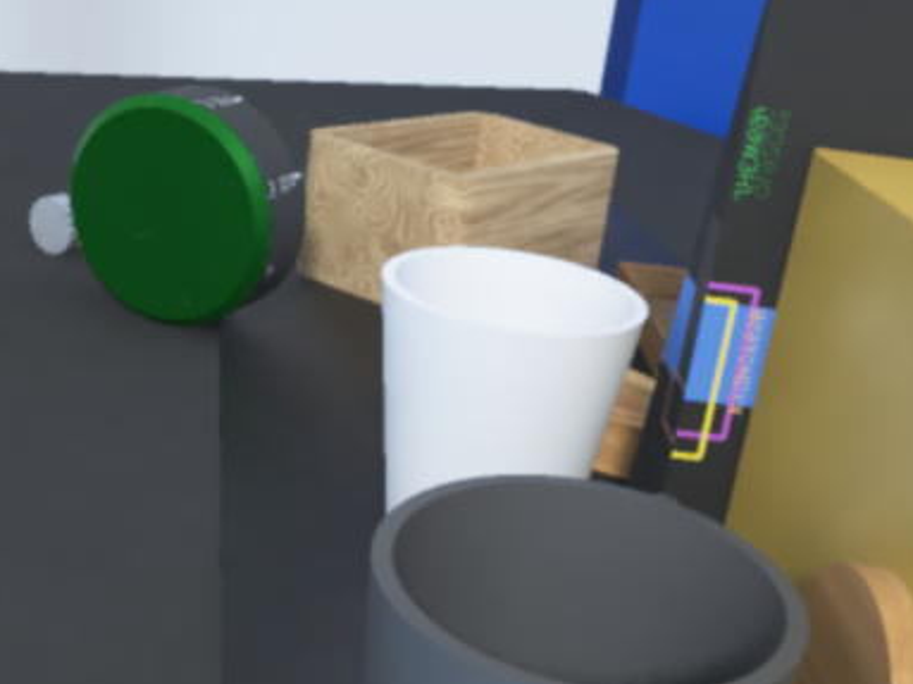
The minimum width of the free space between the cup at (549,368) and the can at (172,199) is 115 millimetres.
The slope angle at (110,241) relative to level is 90°.
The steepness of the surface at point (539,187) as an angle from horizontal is 90°.
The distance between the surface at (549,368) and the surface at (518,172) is 242 millimetres.
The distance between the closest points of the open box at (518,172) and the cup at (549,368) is 150 millimetres.
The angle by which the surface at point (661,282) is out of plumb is 0°.
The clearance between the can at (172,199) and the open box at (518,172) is 52 millimetres.
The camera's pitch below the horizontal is 20°.
